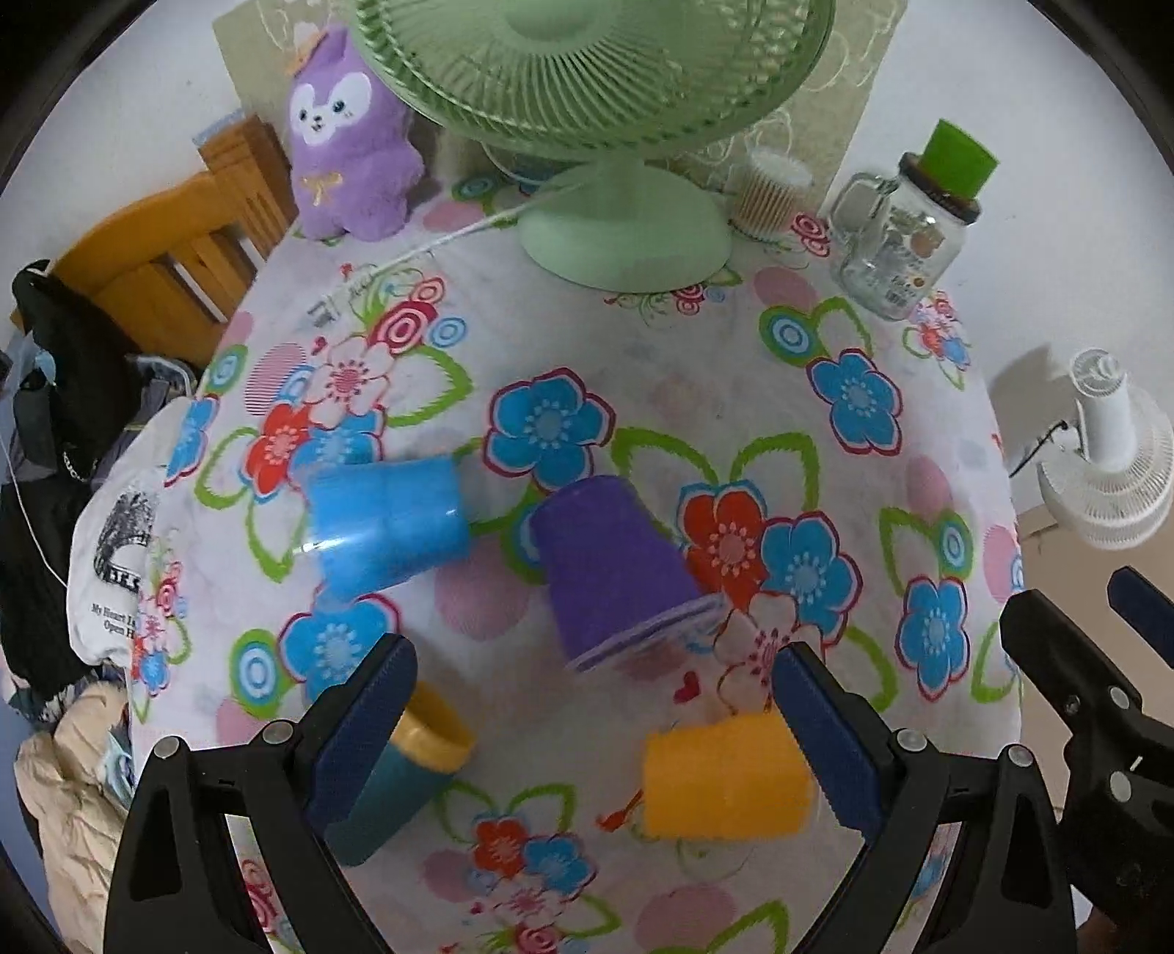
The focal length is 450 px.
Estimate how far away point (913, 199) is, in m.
0.201
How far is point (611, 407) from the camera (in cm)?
26.7
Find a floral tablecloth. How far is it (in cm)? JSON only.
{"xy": [661, 353], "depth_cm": 28.2}
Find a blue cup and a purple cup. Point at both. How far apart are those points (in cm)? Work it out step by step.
Blue cup: pixel (386, 525), depth: about 18.5 cm
Purple cup: pixel (617, 569), depth: about 17.7 cm
Gap across the image: about 10.2 cm
Depth gap = 18.5 - 17.7 = 0.8 cm
Straight-line distance = sqrt(gap across the image^2 + depth gap^2) = sqrt(10.2^2 + 0.8^2) = 10.2 cm
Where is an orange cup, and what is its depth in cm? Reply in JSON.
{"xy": [727, 778], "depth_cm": 15.6}
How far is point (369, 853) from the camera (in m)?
0.157
